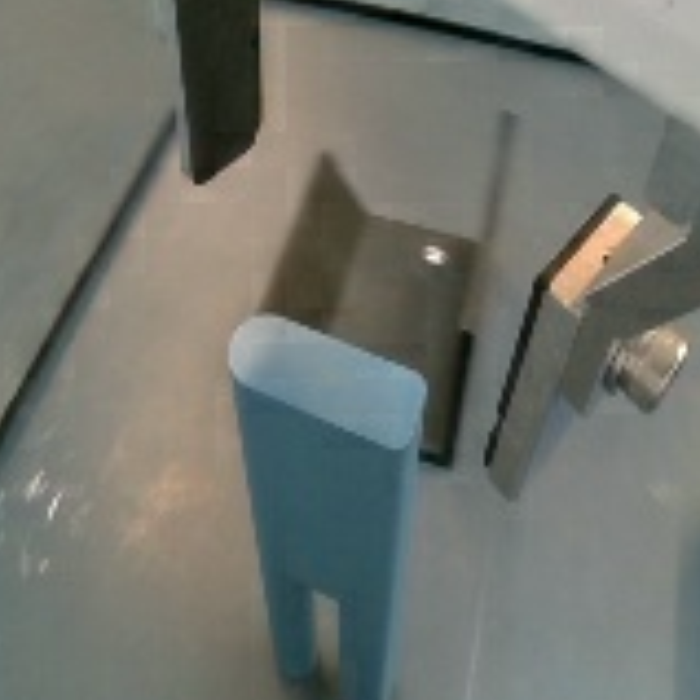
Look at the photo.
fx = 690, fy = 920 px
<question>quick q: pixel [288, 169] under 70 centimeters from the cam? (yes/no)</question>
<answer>yes</answer>
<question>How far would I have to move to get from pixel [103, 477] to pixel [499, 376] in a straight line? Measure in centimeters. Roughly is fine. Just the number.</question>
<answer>21</answer>
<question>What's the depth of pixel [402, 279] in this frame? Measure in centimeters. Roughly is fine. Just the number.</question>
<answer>40</answer>
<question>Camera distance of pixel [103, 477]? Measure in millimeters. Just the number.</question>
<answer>337</answer>
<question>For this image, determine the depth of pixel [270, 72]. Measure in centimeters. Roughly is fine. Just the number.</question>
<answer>51</answer>
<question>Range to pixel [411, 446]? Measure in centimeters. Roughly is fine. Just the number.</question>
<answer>17</answer>
